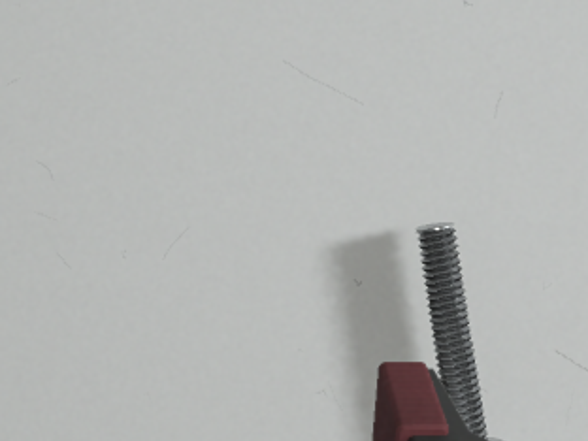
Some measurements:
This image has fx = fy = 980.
| distance from the bolt at pixel (x=453, y=325) to the spot at (x=40, y=153) (m) | 0.14 |
| depth reading for the bolt at pixel (x=453, y=325) (m) | 0.30 |
| depth reading for the spot at (x=568, y=100) (m) | 0.31 |
| camera depth of the spot at (x=375, y=119) (m) | 0.31 |
| the spot at (x=375, y=119) to the spot at (x=556, y=27) dist (m) | 0.06 |
| the spot at (x=445, y=242) to the spot at (x=34, y=298) straight line (m) | 0.13 |
| lens-to-spot at (x=34, y=298) distance (m) | 0.31 |
| depth of the spot at (x=398, y=46) (m) | 0.31 |
